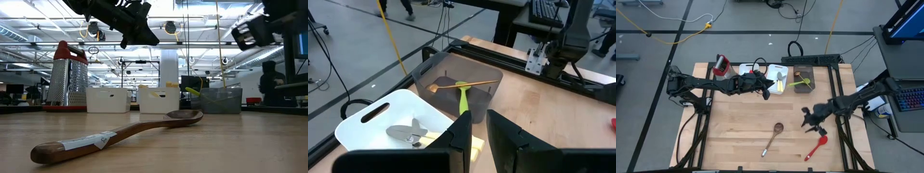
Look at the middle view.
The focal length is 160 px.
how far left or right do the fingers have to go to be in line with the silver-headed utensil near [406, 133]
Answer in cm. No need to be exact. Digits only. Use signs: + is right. -12
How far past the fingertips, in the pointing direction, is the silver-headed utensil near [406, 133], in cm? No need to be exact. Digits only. 16
